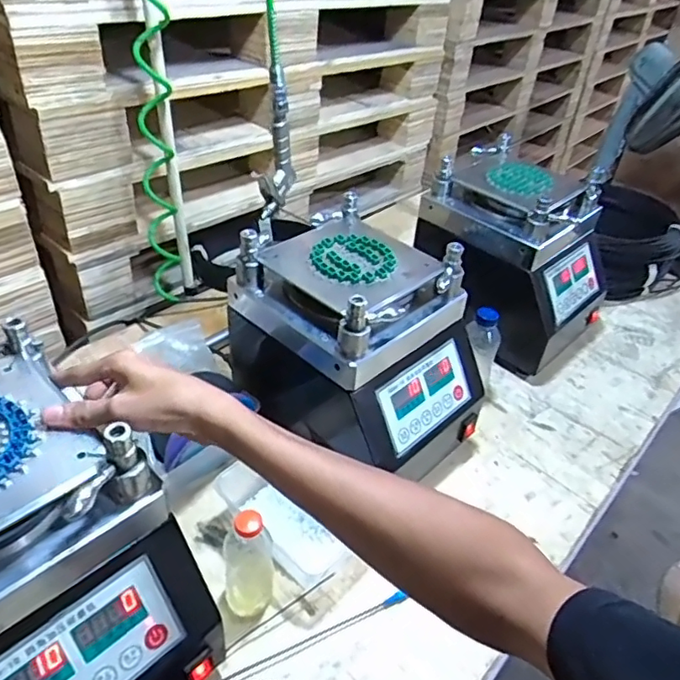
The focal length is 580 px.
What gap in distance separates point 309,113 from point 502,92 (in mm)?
1082

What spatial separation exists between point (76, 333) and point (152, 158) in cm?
36.5

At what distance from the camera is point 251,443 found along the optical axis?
0.429 m

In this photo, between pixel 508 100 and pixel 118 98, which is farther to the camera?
pixel 508 100

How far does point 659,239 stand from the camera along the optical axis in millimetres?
1213

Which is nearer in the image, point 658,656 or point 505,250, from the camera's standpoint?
point 658,656

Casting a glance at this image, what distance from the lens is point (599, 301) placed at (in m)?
1.126

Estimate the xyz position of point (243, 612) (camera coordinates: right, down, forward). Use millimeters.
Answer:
(-105, 298, 638)

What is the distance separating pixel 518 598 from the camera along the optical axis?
1.206 feet

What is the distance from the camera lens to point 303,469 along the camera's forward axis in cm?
42.2

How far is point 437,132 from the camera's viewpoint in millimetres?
1677

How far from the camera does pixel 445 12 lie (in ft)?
4.800

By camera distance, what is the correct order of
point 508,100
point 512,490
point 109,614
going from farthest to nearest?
point 508,100
point 512,490
point 109,614

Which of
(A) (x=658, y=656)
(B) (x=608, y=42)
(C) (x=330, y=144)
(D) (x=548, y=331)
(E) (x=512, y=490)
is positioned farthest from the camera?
(B) (x=608, y=42)

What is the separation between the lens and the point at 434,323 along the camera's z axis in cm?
74.5

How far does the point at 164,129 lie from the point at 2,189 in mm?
255

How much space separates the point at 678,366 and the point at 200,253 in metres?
0.938

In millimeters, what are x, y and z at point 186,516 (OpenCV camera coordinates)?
(-188, 216, 716)

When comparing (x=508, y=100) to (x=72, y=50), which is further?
(x=508, y=100)

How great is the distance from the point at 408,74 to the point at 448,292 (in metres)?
0.995

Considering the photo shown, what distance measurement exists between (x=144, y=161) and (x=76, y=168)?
0.125m

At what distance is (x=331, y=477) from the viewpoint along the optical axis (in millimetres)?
420

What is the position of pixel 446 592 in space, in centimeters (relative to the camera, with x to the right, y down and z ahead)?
(7.3, 17.2, 39.3)
